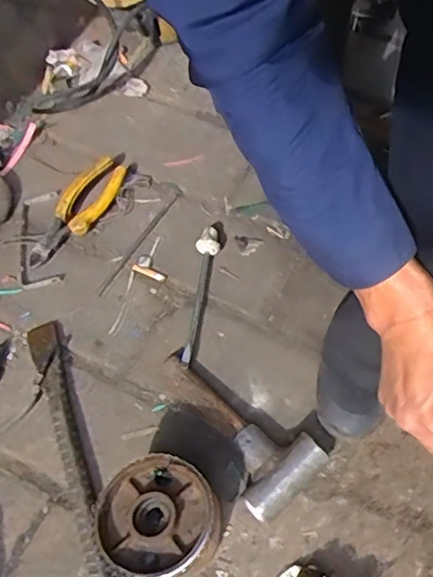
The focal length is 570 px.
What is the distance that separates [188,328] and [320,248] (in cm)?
27.6

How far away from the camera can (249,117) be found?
38.6 centimetres

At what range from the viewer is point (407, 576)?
507 mm

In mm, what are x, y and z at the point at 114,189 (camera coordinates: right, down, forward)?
(-124, -122, 759)

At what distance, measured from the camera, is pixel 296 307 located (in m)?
0.663

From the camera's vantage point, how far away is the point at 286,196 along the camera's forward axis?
0.403 metres

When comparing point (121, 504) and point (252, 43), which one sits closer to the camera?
point (252, 43)

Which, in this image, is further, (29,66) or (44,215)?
(29,66)

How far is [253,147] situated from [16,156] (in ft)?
1.716

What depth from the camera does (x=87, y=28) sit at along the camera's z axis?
935mm

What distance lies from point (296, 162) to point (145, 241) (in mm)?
366

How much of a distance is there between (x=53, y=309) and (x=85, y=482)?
211mm

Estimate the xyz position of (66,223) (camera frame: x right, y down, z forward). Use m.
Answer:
(-0.178, -0.077, 0.740)

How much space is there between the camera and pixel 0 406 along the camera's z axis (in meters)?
0.650

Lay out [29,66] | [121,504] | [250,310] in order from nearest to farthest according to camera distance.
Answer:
1. [121,504]
2. [250,310]
3. [29,66]

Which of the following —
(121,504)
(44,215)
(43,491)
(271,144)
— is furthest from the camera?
(44,215)

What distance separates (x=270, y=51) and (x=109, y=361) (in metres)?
0.402

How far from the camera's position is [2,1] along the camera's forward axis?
2.525 ft

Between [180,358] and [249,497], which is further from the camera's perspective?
[180,358]

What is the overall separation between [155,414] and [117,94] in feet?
1.568

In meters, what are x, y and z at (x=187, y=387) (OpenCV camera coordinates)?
(-0.029, 0.104, 0.604)

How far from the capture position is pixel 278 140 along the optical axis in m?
0.386

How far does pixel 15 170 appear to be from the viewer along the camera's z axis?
817 millimetres
